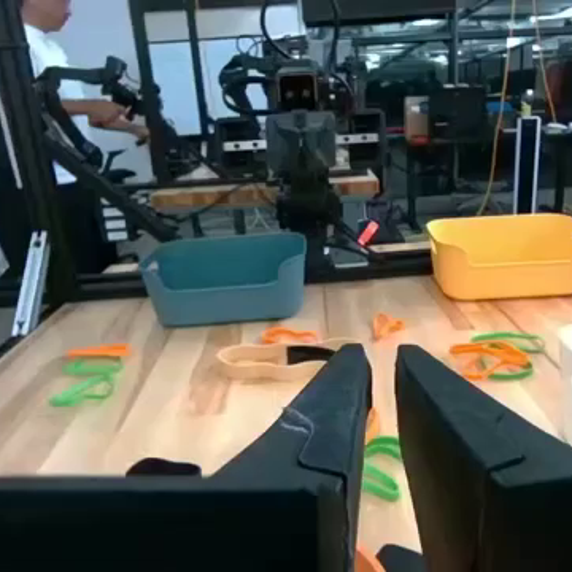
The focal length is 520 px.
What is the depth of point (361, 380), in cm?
8.8
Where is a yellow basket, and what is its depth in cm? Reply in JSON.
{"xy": [502, 267], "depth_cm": 63.2}
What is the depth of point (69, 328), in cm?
65.7
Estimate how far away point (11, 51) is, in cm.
65.7
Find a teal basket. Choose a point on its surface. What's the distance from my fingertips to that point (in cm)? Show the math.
Where the fingertips would meet: at (390, 371), depth ≈ 10.9 cm
Teal basket: at (220, 296), depth ≈ 61.7 cm
Forward = object depth − fingertip depth = 61.7 − 10.9 = 50.8 cm
Right of the fingertips ≈ -15.3 cm
Down from the fingertips ≈ -0.3 cm
Distance = √(forward² + right² + down²) = √(50.8² + (-15.3)² + (-0.3)²) = 53.1 cm
